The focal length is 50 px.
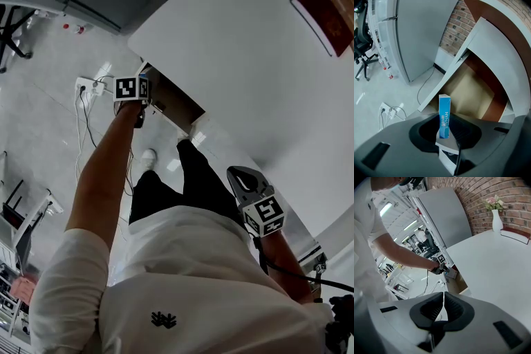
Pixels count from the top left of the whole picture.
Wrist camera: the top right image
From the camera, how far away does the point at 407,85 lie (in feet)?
2.291

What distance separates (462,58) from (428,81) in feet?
2.462

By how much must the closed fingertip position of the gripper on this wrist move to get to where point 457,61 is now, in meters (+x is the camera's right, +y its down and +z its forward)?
(0.028, -0.128, 0.021)

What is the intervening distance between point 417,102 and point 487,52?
2.510 feet

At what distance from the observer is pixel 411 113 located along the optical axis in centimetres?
57.4

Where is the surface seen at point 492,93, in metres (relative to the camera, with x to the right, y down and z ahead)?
(0.310, 0.031, 0.245)

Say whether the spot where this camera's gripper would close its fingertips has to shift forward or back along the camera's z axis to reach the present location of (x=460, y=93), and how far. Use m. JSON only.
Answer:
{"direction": "forward", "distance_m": 0.131}

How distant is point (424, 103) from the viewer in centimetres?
13.1

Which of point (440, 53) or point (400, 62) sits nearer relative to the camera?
point (400, 62)

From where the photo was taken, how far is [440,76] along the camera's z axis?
927 mm

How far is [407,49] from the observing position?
1.059 feet

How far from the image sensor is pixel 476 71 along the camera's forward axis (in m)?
0.240

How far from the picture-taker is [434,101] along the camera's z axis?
8.89 inches

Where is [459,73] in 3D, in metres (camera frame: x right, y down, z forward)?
(0.081, -0.073, 0.235)

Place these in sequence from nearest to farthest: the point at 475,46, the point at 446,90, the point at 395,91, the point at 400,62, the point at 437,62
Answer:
1. the point at 475,46
2. the point at 446,90
3. the point at 400,62
4. the point at 395,91
5. the point at 437,62

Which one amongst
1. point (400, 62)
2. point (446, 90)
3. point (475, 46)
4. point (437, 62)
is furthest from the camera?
point (437, 62)

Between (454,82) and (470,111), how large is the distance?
0.560 ft

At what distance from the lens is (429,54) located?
610mm

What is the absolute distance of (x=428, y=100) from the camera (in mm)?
133

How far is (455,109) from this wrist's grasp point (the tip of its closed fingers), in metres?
0.141

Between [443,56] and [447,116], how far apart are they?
838 millimetres

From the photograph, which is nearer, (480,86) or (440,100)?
(440,100)

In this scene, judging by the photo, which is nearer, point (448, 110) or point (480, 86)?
point (448, 110)

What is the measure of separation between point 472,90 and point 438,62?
81.1 cm

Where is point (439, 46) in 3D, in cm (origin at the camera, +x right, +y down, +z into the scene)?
(-4.9, -62.6, 65.7)

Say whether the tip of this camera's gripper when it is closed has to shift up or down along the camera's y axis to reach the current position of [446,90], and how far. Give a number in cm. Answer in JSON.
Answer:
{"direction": "up", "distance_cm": 4.5}

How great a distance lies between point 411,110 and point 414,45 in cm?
70.4
